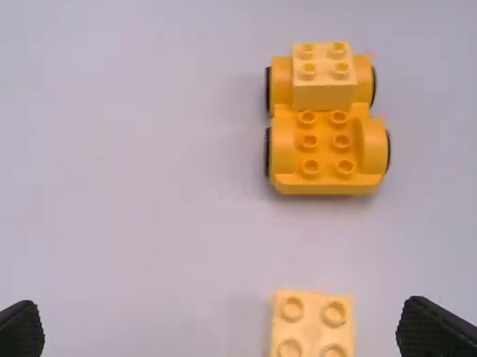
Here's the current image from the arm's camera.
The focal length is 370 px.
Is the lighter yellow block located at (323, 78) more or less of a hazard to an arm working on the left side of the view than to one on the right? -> less
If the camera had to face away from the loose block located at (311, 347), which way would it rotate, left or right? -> left
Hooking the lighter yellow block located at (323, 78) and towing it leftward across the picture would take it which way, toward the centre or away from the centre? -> toward the centre
